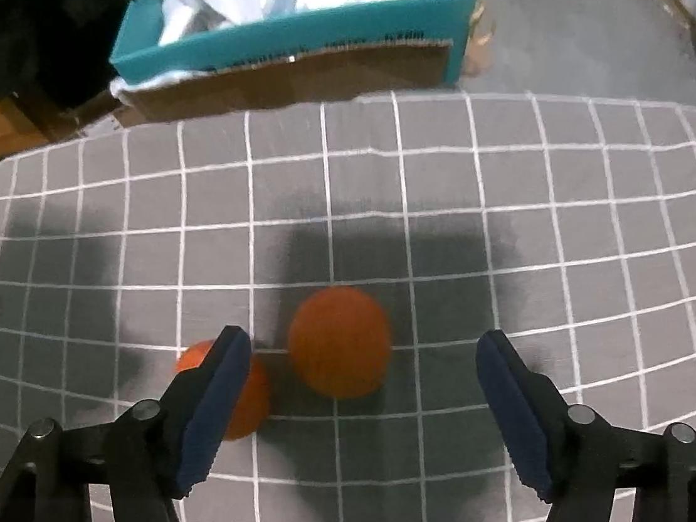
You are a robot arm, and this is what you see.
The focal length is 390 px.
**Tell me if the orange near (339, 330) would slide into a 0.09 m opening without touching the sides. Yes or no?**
yes

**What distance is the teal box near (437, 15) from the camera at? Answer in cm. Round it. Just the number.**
30

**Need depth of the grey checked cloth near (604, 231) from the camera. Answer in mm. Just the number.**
183

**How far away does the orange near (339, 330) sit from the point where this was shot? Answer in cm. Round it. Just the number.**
14

